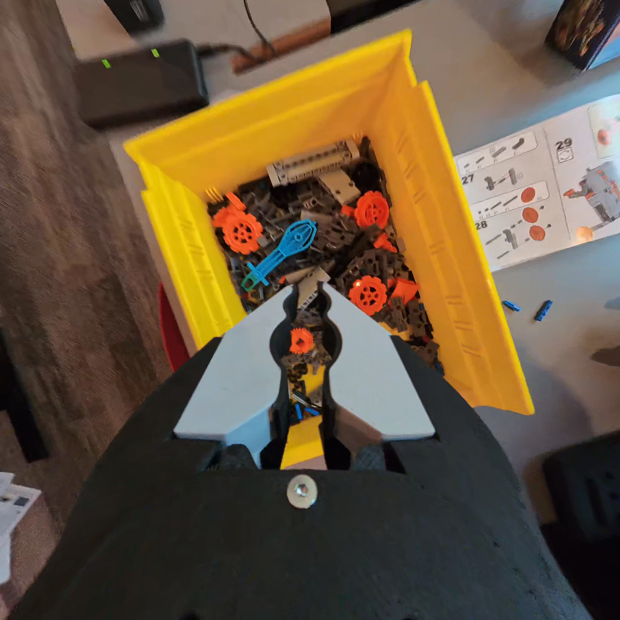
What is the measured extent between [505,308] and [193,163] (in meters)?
0.339

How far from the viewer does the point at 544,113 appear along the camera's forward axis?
0.268 meters

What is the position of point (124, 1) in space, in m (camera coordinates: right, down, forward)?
(-0.177, -0.294, 0.248)

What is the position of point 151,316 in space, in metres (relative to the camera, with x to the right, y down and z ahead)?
(-0.624, 0.027, 1.025)

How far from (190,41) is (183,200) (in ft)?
0.548

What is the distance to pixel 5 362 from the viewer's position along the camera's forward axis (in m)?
1.028

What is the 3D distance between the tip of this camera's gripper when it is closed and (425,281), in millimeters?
157

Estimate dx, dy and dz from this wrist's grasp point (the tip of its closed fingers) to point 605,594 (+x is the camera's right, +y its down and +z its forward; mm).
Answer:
(302, 305, 112)

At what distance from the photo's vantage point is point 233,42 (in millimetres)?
277

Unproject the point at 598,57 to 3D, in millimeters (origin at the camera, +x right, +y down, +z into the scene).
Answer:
(260, -227, 234)

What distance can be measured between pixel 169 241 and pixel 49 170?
1314 mm

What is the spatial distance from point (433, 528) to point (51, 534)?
5.743ft

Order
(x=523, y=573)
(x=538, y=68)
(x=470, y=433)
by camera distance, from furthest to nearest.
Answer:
(x=538, y=68) → (x=470, y=433) → (x=523, y=573)

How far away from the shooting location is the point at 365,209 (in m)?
0.252

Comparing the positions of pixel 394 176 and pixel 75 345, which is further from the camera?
pixel 75 345

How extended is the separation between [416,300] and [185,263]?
22.3cm

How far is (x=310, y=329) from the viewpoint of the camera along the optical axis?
11.12 inches

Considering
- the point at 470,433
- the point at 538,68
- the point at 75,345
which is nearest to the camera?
the point at 470,433

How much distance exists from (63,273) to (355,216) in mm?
1273

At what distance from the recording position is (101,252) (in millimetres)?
1018

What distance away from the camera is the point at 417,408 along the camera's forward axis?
0.070m

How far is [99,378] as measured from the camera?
1.042 metres

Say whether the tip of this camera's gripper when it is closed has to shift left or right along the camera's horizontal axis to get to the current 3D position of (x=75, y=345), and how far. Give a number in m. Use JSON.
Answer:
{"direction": "left", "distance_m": 0.937}

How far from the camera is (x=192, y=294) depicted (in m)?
0.199

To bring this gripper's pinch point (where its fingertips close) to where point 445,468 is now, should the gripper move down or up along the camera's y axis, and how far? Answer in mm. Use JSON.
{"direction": "down", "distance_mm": 49}

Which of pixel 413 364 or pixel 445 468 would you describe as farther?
pixel 413 364

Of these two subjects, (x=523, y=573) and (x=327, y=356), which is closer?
(x=523, y=573)
